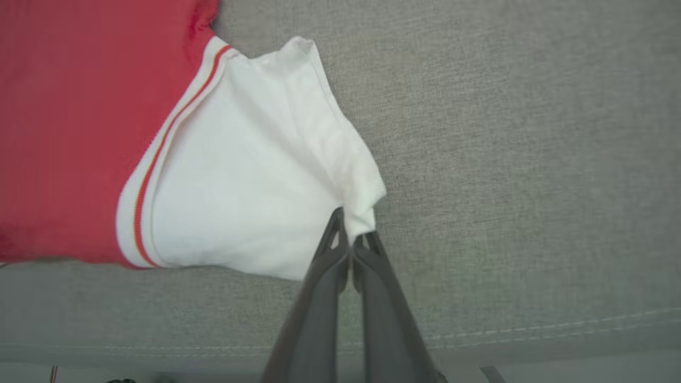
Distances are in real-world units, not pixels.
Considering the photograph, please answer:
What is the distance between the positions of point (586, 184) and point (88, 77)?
11.97 inches

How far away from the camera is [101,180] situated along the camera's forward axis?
0.15 metres

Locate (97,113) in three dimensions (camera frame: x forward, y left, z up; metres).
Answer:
(0.161, 0.155, 0.050)

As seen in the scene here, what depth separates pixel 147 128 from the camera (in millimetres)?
154

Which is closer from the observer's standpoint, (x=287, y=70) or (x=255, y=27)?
(x=287, y=70)

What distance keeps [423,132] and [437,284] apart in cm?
8.4

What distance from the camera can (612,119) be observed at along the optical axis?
0.425ft

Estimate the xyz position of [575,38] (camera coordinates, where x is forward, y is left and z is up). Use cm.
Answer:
(13.6, -12.9, 8.3)

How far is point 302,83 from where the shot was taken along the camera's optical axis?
13.8 centimetres

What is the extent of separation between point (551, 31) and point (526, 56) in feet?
0.07

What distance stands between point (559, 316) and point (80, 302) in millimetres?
286

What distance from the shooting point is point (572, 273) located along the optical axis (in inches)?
5.00

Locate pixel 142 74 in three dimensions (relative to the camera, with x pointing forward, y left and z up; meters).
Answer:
(0.160, 0.124, 0.073)

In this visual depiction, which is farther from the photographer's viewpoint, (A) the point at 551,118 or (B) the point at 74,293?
(B) the point at 74,293

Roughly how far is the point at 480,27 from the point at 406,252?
0.442ft

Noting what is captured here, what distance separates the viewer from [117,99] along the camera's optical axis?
0.16 metres

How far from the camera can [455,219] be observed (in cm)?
14.0

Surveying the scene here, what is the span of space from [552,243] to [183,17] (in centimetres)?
24.8

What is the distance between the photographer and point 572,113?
0.440ft

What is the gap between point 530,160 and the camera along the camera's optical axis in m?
0.14
